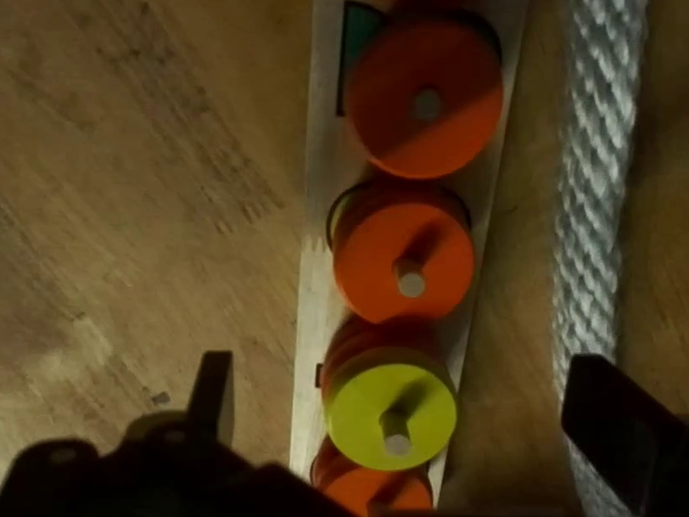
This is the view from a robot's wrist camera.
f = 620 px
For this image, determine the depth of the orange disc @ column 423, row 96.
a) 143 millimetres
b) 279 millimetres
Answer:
a
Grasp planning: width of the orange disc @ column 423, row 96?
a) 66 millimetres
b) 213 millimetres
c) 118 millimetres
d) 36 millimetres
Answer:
d
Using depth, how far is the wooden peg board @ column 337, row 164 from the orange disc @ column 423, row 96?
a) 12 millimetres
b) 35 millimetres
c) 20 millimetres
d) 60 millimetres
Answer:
b
